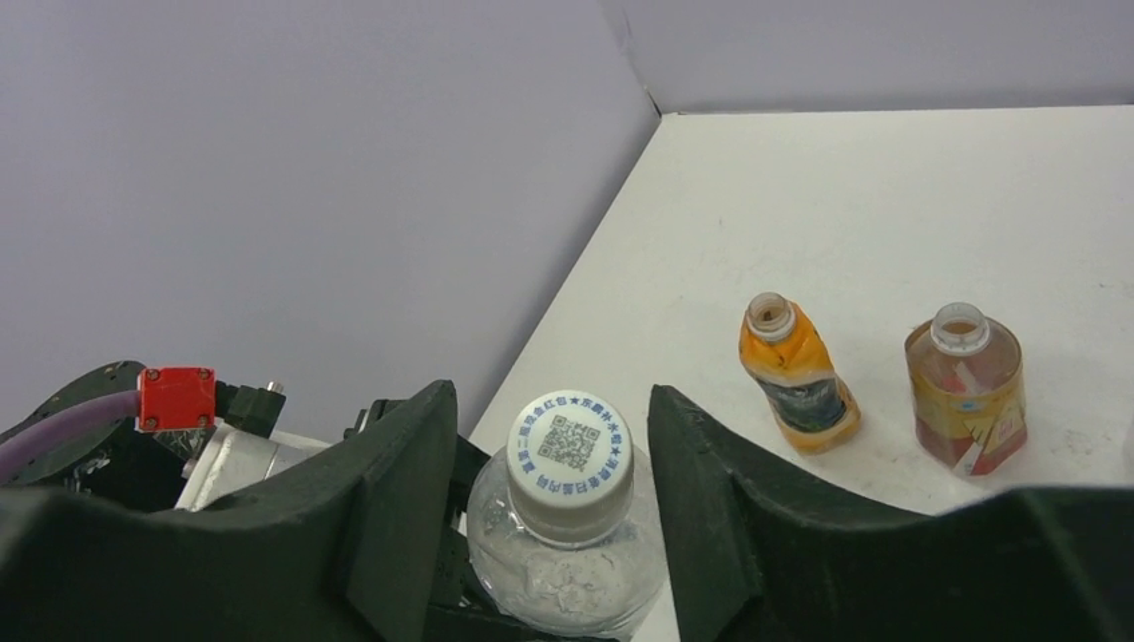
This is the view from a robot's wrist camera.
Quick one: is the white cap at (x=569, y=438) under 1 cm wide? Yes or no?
No
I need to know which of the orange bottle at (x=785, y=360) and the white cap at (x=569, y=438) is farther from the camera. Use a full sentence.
Of the orange bottle at (x=785, y=360) and the white cap at (x=569, y=438), the more distant from the viewpoint is the orange bottle.
